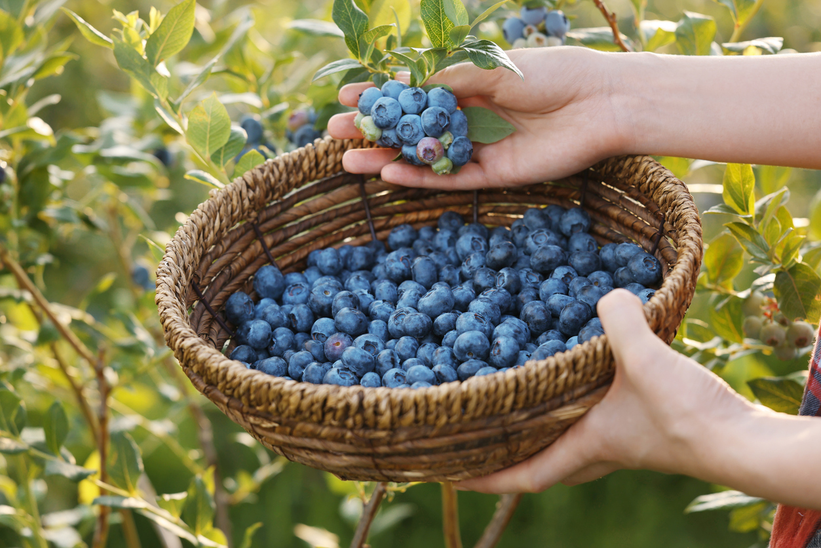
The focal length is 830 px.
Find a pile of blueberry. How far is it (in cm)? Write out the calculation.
Pixel: (435, 301)
Opposite edges: (238, 337), (658, 265)
Apparent size = √((658 - 238)² + (337 - 265)²) = 426 px
Physical size ≈ 27.4 cm
Distance = focal length × physical size / apparent size = 830 × 27.4 / 426 = 53.4 cm
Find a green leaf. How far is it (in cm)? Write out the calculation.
Pixel: (721, 502)
Opposite edges: (684, 508), (763, 499)
Apparent size = √((763 - 684)² + (508 - 499)²) = 80 px
Physical size ≈ 5.5 cm
Distance = focal length × physical size / apparent size = 830 × 5.5 / 80 = 57.1 cm
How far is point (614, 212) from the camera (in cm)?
55.0
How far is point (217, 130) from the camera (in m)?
0.535
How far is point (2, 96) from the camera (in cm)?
58.4
